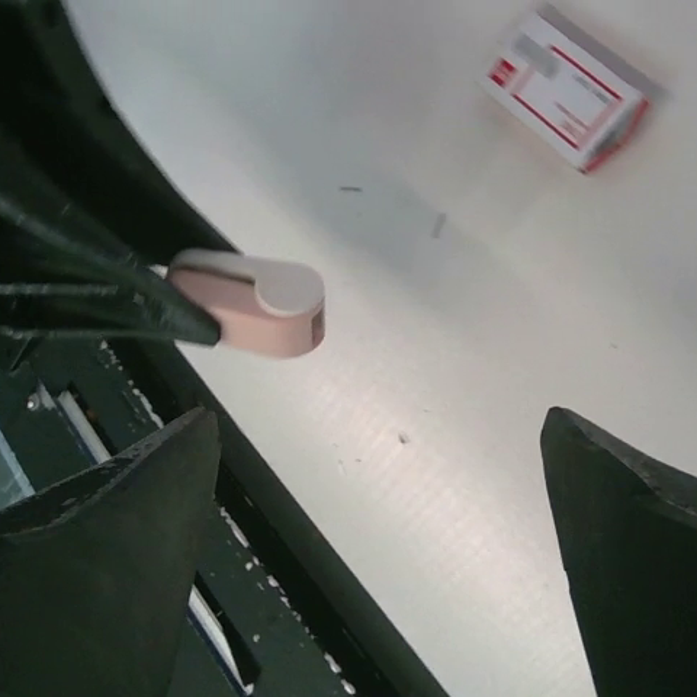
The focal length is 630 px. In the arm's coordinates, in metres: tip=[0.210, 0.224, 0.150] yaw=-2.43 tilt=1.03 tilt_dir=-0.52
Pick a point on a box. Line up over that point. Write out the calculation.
Box: pixel (559, 80)
Spot straight below the gripper: (541, 400)
Error right in the picture ≈ 0.013 m
Error up in the picture ≈ 0.138 m
Picture right, in the arm's axes = (cos(yaw), sin(yaw)) = (cos(-2.43), sin(-2.43)) = (-0.757, -0.653)
Picture up, in the arm's axes = (-sin(yaw), cos(yaw)) = (0.653, -0.757)
Move = error right · picture right + error up · picture up = 0.013 · (-0.757, -0.653) + 0.138 · (0.653, -0.757) = (0.080, -0.113) m
Target = tip + move = (0.210, 0.224) + (0.080, -0.113) = (0.290, 0.111) m
Distance to move = √(0.080² + (-0.113)²) = 0.138 m
Lined up before the move (within 0.02 m)? 0.138 ≥ 0.02, so no
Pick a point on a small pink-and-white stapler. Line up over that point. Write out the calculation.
Small pink-and-white stapler: pixel (260, 294)
Spot straight below the gripper: (541, 400)
Error right in the picture ≈ -0.077 m
Error up in the picture ≈ 0.040 m
Picture right, in the arm's axes = (cos(yaw), sin(yaw)) = (cos(-2.43), sin(-2.43)) = (-0.757, -0.653)
Picture up, in the arm's axes = (-sin(yaw), cos(yaw)) = (0.653, -0.757)
Move = error right · picture right + error up · picture up = -0.077 · (-0.757, -0.653) + 0.040 · (0.653, -0.757) = (0.084, 0.020) m
Target = tip + move = (0.210, 0.224) + (0.084, 0.020) = (0.294, 0.244) m
Distance to move = √(0.084² + 0.020²) = 0.086 m
Lined up before the move (within 0.02 m)? 0.086 ≥ 0.02, so no
